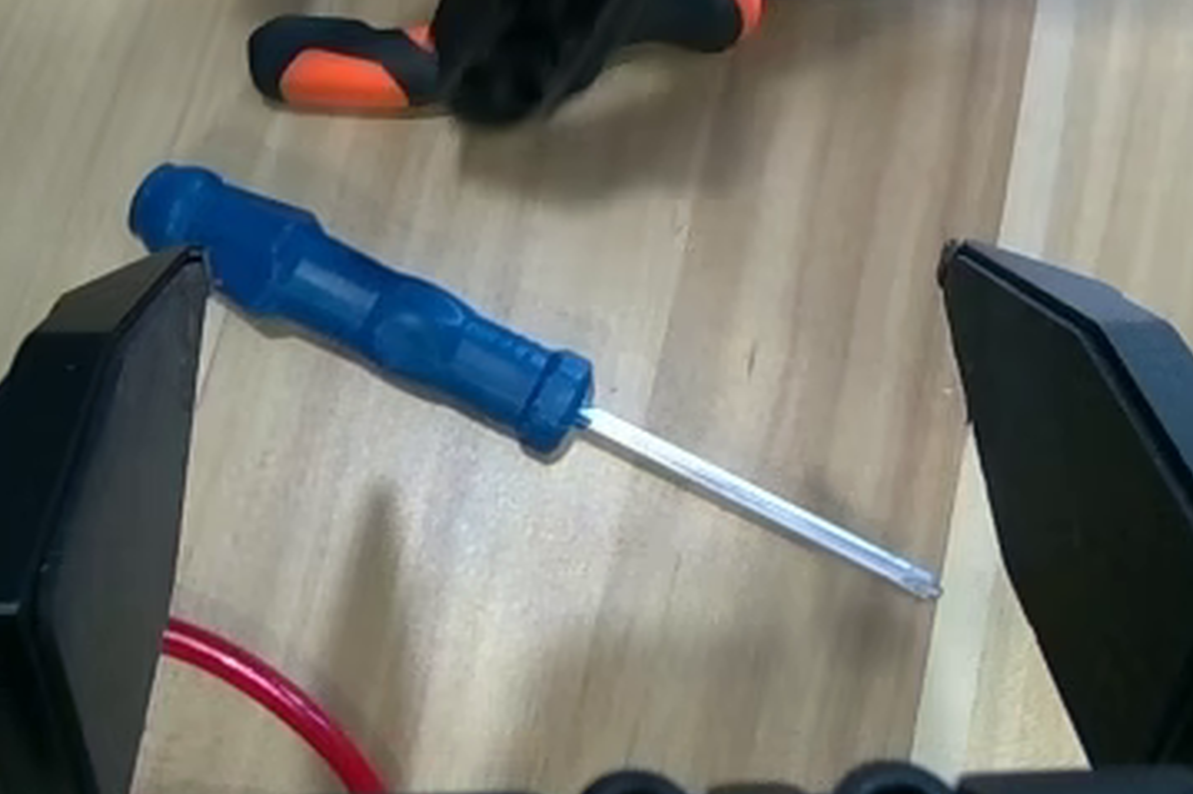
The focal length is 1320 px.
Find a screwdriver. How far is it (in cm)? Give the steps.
Position in the image: (280, 267)
Edges: (137, 192), (939, 593)
Span in pixels = sqrt((939 - 137)^2 + (593 - 192)^2) = 897 px
Real span: about 16.2 cm
Distance = focal length * real span / span in pixels = 1320 * 16.2 / 897 = 23.8 cm
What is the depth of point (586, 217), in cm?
25.5
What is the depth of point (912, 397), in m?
0.24
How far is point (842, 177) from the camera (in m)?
0.26
